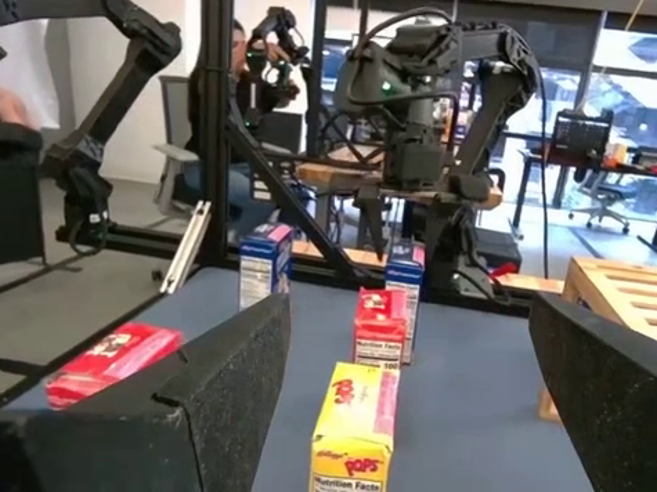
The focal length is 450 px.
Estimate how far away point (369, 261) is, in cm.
78.9
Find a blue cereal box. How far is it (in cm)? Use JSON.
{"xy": [404, 268], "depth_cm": 48.8}
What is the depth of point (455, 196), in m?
0.613
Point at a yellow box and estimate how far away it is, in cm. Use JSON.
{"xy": [352, 442], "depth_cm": 22.9}
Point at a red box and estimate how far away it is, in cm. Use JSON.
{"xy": [140, 342], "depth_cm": 28.9}
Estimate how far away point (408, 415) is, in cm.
43.5
